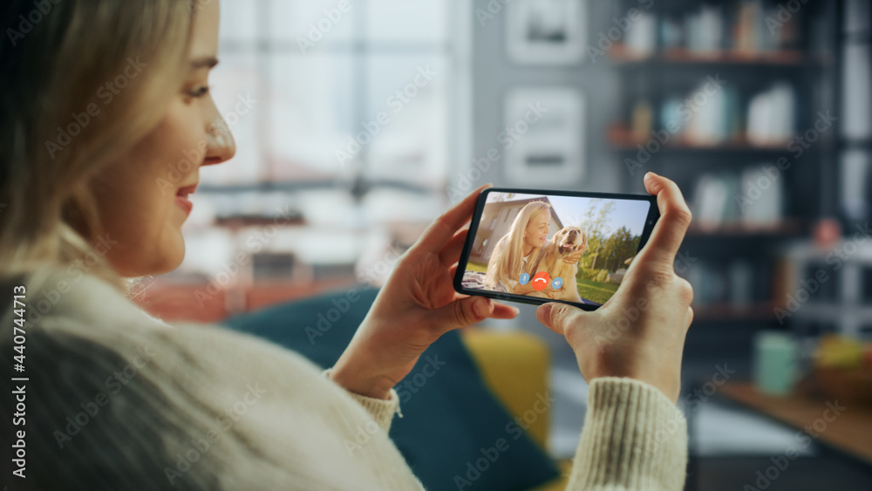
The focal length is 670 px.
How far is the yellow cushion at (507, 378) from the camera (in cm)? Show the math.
Edges: (462, 333), (547, 445)
Real size ≈ 28.5 cm
Size in the image = √((547 - 462)² + (445 - 333)²) = 141 px
Depth = focal length × real size / size in the image = 670 × 28.5 / 141 = 135.4 cm
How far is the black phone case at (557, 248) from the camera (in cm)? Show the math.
Edges: (465, 240), (641, 249)
Real size ≈ 13.4 cm
Size in the image = √((641 - 465)² + (249 - 240)²) = 176 px
Depth = focal length × real size / size in the image = 670 × 13.4 / 176 = 51.0 cm
